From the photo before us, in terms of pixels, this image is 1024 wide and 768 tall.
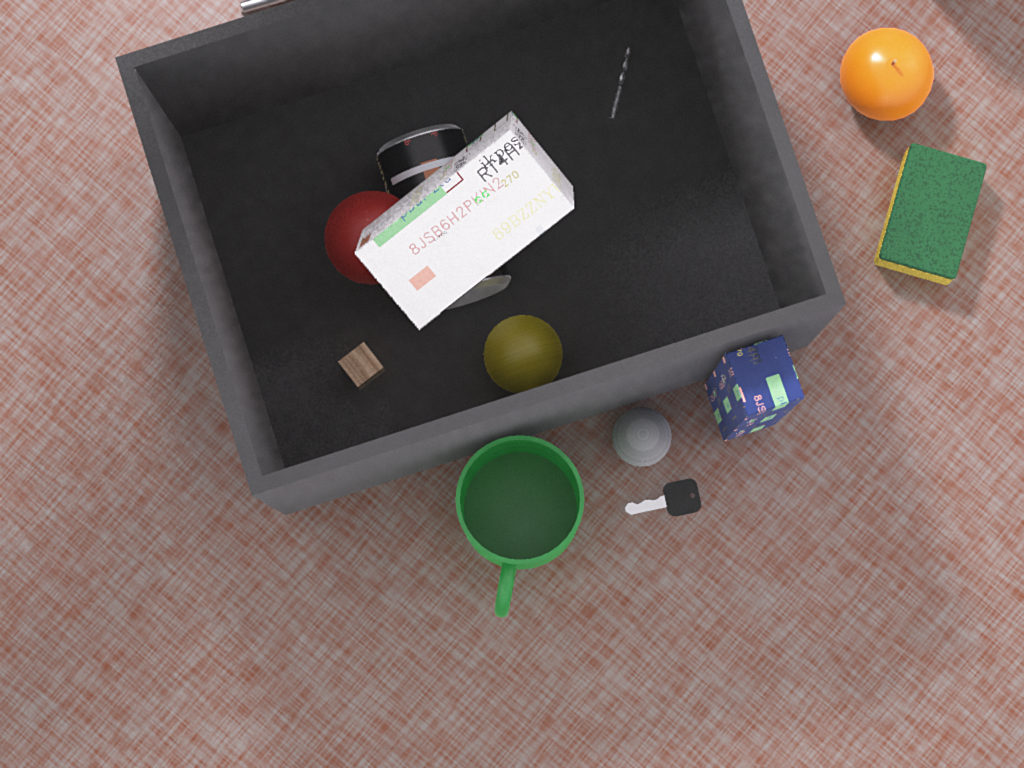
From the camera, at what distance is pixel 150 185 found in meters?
1.800

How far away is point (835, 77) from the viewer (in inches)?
71.10

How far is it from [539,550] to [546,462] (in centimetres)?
6.4

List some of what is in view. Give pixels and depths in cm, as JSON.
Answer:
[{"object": "sponge", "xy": [930, 214], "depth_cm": 176.1}, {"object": "block", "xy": [361, 366], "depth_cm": 175.8}]

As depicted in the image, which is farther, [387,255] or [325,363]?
[325,363]

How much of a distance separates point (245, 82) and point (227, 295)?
0.513 feet

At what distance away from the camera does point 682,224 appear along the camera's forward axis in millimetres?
1791

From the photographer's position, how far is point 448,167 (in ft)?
5.391

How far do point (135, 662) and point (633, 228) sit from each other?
0.481 m

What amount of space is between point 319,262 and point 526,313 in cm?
15.7

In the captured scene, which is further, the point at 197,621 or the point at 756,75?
the point at 197,621

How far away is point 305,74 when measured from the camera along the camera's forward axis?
1739 mm

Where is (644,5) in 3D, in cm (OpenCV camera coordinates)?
(9.8, -28.1, 181.0)

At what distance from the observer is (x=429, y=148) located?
173.2cm

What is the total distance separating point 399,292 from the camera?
1.619 meters

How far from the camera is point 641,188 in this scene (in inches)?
70.65

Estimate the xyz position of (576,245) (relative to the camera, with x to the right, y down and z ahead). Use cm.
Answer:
(4.7, -10.2, 179.0)
